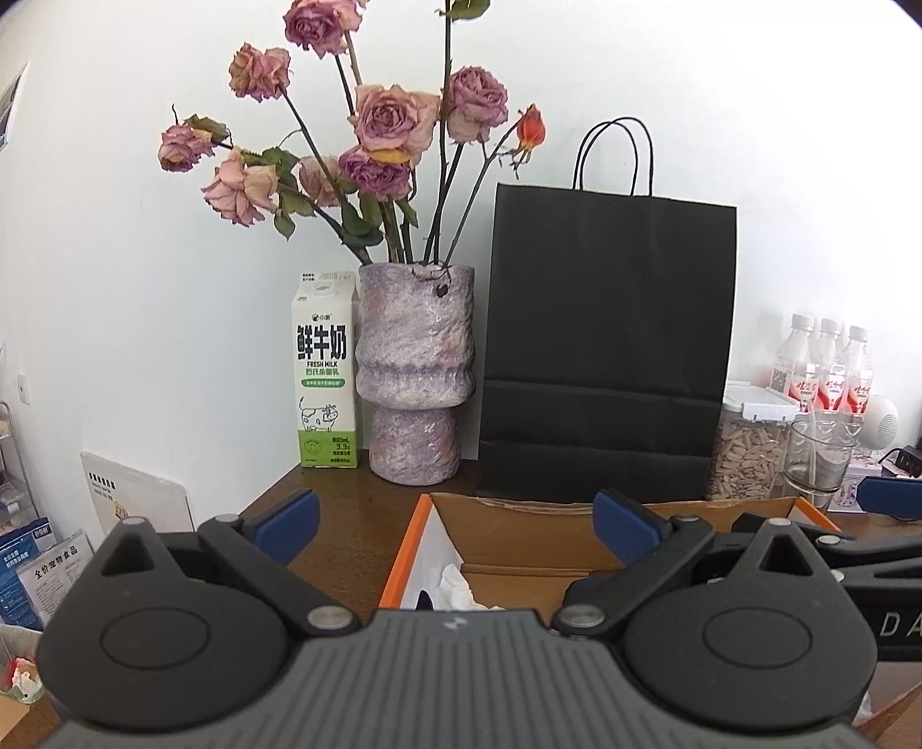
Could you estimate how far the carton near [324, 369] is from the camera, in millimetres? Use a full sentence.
Relative to the camera, the carton near [324, 369] sits at a depth of 479 mm.
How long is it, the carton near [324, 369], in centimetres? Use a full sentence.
A ruler laid along the carton near [324, 369] would read about 23.3 cm.
